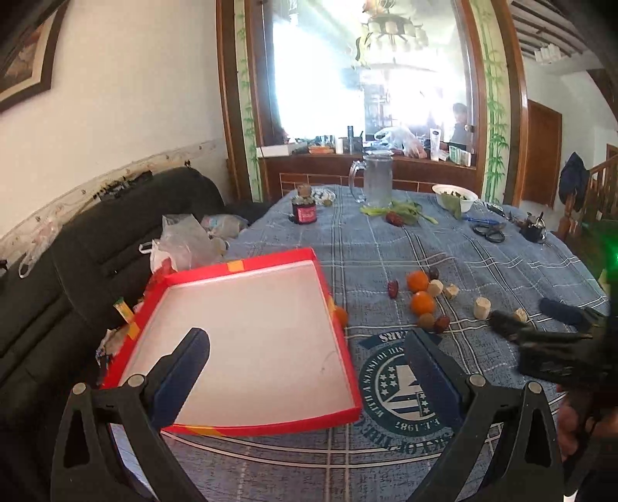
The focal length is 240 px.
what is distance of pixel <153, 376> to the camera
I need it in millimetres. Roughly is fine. 65
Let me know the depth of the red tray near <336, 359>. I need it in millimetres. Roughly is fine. 213
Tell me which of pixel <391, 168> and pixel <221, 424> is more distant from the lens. pixel <391, 168>
